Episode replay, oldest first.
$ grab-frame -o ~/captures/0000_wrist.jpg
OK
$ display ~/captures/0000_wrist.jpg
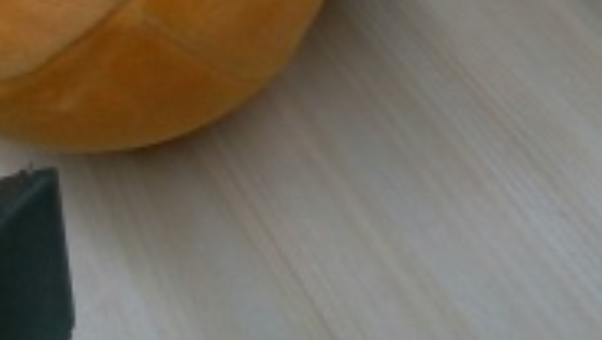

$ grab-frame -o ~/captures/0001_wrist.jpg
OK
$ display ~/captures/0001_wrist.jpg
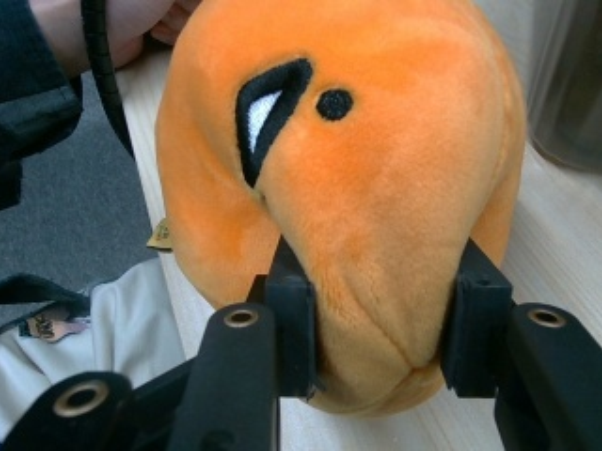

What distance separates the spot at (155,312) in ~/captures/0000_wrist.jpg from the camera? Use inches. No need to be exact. 7
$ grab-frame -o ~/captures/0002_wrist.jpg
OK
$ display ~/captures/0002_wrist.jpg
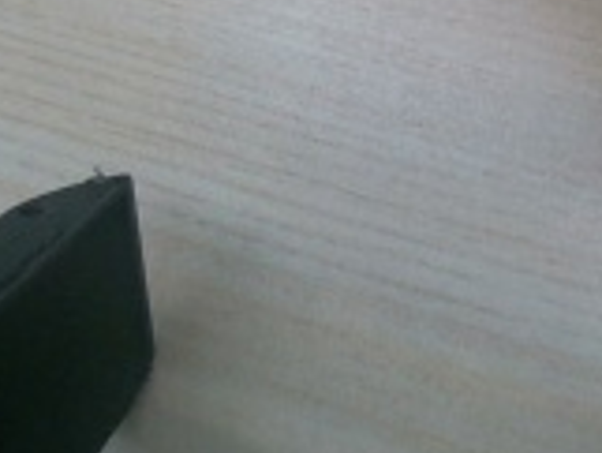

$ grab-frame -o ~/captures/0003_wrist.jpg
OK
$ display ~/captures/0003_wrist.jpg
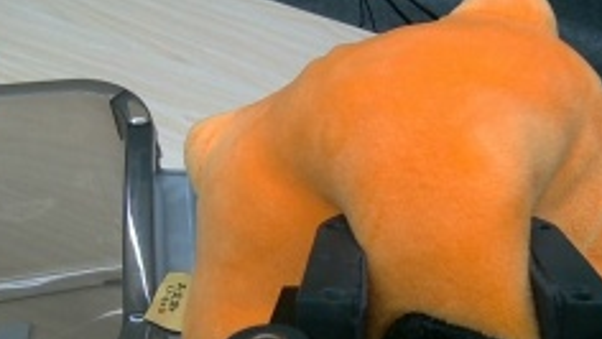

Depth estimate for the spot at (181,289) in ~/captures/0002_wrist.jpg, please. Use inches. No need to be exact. 4
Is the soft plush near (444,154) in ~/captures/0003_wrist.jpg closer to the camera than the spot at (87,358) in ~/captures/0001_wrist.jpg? yes
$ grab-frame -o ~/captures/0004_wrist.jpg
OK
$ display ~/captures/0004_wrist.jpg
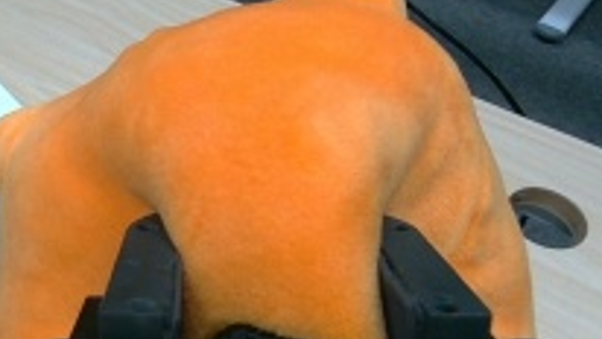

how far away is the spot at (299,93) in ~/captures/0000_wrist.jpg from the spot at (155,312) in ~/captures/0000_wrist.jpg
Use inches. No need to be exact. 3
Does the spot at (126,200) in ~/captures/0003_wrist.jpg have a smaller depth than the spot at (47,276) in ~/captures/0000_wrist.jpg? no
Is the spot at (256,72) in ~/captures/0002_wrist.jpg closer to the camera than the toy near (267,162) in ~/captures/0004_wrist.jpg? no
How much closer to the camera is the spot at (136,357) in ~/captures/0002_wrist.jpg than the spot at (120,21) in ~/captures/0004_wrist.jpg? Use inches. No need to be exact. 17
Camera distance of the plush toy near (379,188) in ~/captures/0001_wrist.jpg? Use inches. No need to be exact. 3
